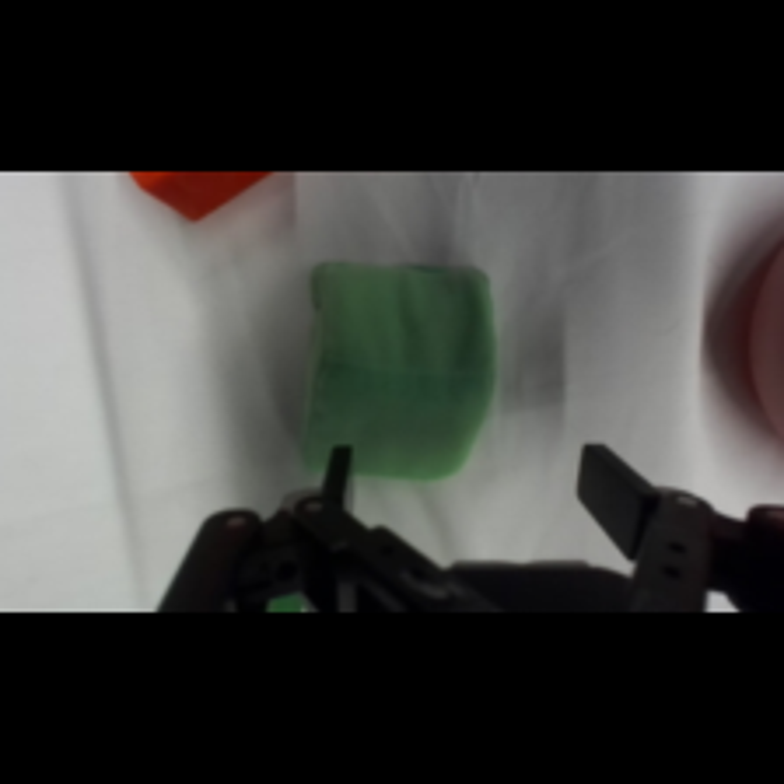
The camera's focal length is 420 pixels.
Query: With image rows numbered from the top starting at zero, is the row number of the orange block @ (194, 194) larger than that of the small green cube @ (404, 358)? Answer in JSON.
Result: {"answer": "no"}
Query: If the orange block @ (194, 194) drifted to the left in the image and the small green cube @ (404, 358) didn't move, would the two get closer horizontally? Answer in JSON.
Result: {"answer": "no"}
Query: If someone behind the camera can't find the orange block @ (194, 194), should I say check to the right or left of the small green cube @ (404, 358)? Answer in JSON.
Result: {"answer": "left"}
